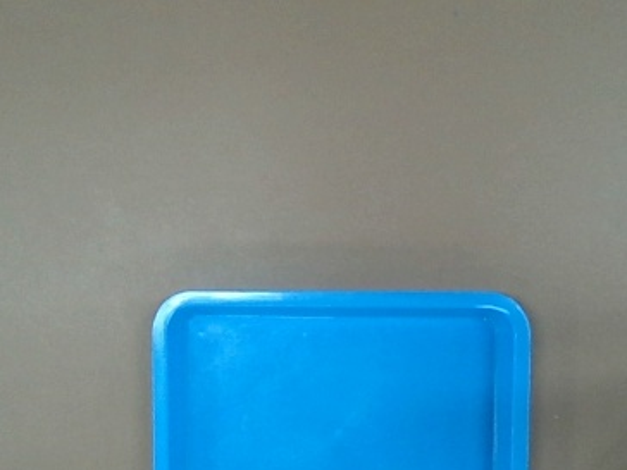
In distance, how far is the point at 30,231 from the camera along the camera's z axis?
0.641 metres

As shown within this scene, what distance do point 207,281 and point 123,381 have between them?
0.410 ft

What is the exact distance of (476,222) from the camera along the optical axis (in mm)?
610

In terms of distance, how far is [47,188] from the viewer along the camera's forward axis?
0.643 metres

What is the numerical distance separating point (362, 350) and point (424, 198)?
15.0 cm

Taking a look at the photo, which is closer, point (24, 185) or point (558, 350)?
point (558, 350)

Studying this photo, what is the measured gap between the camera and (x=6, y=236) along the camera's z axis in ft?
2.107

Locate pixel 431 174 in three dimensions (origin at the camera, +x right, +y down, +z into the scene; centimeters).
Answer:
(10.8, -5.4, 61.7)

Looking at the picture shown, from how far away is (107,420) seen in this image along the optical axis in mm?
621

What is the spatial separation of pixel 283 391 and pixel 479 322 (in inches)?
7.50

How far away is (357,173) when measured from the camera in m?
0.622

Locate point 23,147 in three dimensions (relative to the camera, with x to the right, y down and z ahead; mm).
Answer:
(-275, -82, 648)

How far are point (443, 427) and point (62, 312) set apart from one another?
0.374 metres

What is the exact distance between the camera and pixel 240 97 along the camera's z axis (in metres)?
0.635

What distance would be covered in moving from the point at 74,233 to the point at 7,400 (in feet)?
0.571

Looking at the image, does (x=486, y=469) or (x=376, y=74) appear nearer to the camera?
(x=486, y=469)

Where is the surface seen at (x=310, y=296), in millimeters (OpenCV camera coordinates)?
(-2, 56, 589)

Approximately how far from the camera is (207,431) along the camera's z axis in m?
0.610

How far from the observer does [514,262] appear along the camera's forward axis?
23.82 inches

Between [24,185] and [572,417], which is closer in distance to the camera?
[572,417]

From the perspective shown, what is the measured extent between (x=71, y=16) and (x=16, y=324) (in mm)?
296
